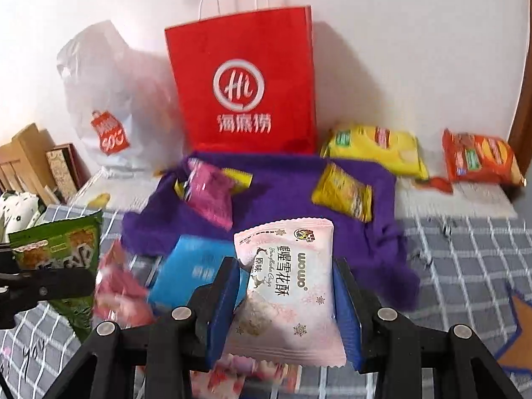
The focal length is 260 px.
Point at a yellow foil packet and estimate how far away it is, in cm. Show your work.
Pixel: (337, 191)
Endpoints: (339, 211), (356, 179)
Span in the image = √((356 - 339)² + (211 - 179)²) = 36 px
Physical span ≈ 4.9 cm
Depth = focal length · physical span / span in the image = 260 · 4.9 / 36 = 35.4 cm
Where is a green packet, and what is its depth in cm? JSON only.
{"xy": [64, 243], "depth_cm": 11.1}
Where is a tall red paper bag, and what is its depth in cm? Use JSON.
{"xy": [242, 69], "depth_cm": 35.3}
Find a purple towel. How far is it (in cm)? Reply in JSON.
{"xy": [285, 180], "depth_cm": 42.0}
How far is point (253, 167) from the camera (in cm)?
44.0
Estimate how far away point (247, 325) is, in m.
0.09
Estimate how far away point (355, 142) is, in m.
0.43
